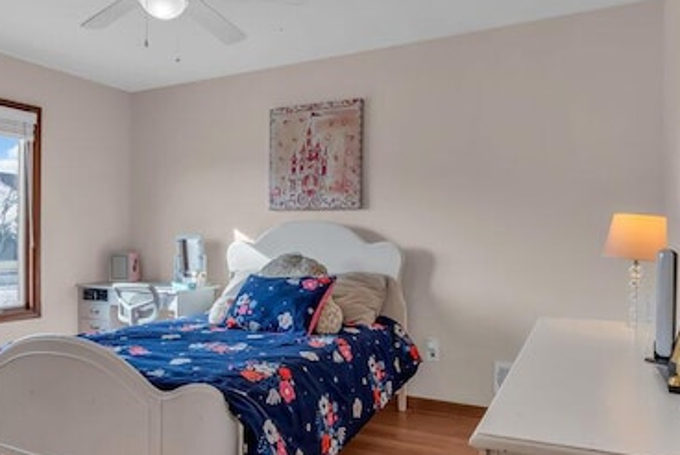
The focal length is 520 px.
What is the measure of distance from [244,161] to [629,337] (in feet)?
9.64

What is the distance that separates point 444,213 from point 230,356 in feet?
5.71

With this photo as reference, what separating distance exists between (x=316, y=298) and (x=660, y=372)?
1734 millimetres

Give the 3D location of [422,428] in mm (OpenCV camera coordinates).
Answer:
(493, 1210, 3119)

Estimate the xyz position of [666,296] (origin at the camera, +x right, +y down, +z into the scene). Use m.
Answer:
(1.02, 0.22, 1.64)

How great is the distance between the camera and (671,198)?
252cm

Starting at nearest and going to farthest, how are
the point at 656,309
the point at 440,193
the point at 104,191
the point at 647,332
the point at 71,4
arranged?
the point at 656,309
the point at 647,332
the point at 71,4
the point at 440,193
the point at 104,191

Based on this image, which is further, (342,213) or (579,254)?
(342,213)

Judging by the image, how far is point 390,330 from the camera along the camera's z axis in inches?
127

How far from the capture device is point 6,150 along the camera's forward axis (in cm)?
379

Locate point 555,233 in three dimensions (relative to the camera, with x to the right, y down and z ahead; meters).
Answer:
(1.28, 0.04, 3.11)

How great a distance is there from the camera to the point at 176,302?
12.3 feet

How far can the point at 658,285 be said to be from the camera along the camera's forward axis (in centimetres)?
168

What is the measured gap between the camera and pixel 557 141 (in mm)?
3126

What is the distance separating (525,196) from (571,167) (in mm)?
303

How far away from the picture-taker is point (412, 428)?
10.2ft

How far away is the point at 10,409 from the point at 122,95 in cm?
319

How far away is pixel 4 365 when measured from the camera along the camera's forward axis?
2128 millimetres

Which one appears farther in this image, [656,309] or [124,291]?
[124,291]

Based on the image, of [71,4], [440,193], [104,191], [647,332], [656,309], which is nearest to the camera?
[656,309]

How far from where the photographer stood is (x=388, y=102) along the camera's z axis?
3.58m

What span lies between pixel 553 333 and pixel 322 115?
7.45ft

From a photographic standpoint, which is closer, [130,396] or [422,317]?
[130,396]
